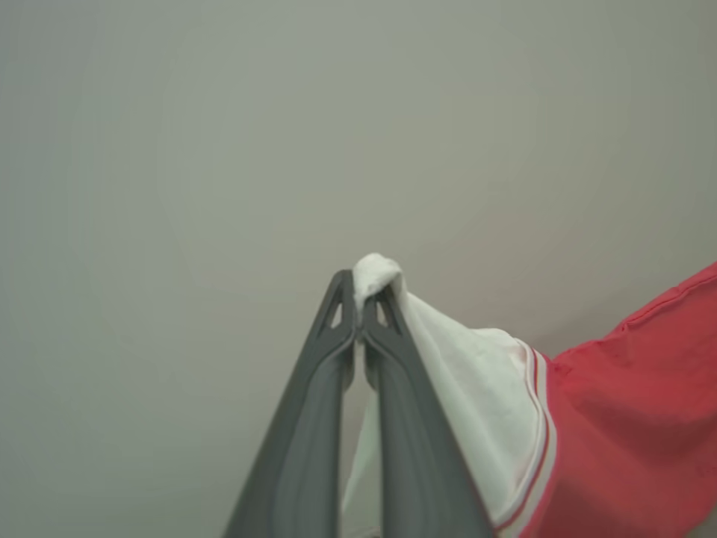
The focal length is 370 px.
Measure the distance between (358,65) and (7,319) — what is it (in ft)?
1.257

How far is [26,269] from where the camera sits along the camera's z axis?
0.261 meters

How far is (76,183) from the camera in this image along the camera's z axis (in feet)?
0.876

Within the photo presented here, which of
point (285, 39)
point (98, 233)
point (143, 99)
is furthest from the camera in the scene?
point (285, 39)

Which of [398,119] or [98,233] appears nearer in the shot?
[98,233]

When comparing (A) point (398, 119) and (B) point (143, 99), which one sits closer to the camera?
(B) point (143, 99)

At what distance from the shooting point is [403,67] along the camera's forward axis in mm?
373

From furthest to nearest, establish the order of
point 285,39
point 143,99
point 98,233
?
point 285,39
point 143,99
point 98,233

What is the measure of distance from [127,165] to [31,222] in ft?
0.272

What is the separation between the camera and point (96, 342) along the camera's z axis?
30.8 cm

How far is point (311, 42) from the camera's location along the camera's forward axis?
347 millimetres

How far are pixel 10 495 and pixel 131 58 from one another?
0.427 meters

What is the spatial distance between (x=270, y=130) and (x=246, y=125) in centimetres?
2.3

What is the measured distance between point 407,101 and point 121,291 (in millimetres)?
331

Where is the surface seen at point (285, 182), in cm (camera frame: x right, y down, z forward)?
(-7.2, -8.7, 35.5)

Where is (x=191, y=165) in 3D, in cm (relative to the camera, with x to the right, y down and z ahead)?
(-15.2, -9.5, 32.2)

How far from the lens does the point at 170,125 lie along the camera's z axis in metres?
0.315

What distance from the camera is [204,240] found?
33.1 centimetres

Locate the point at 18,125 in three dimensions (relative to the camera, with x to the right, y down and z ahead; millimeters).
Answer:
(-279, -117, 273)

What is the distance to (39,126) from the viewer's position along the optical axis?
278 millimetres

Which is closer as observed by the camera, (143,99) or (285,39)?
(143,99)

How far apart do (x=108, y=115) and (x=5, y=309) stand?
0.590 ft

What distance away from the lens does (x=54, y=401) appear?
314mm
